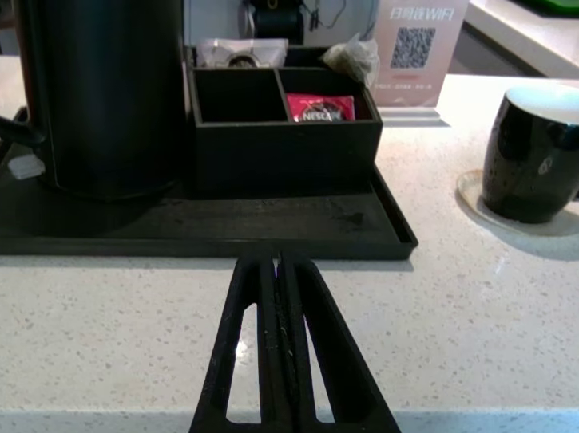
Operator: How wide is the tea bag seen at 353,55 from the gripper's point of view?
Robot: About 4.6cm.
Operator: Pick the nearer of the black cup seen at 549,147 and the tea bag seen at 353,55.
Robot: The black cup.
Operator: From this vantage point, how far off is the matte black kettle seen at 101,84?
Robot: About 38.7cm.
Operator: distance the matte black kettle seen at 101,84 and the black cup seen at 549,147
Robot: About 34.9cm.
